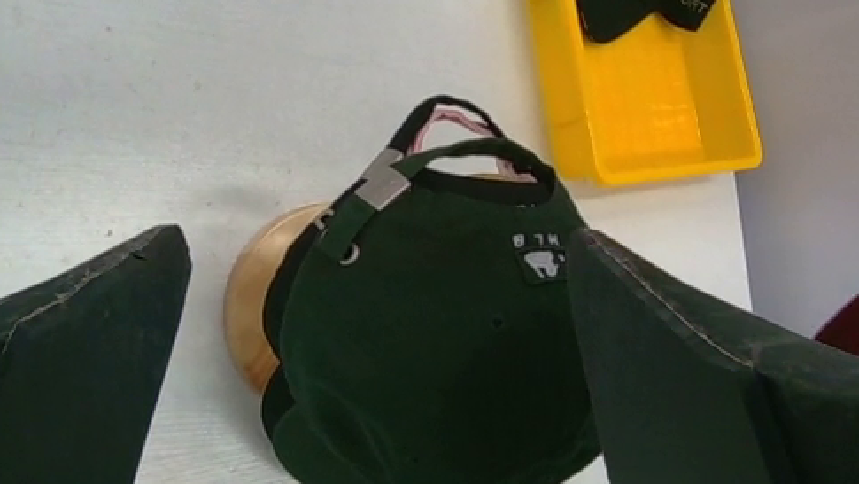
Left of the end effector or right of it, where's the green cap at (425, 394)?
Right for the green cap at (425, 394).

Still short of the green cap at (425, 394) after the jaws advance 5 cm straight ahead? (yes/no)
No.

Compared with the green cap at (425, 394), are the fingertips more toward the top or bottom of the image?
The fingertips are closer to the top edge than the green cap at (425, 394).

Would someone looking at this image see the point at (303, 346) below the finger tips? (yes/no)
Yes.

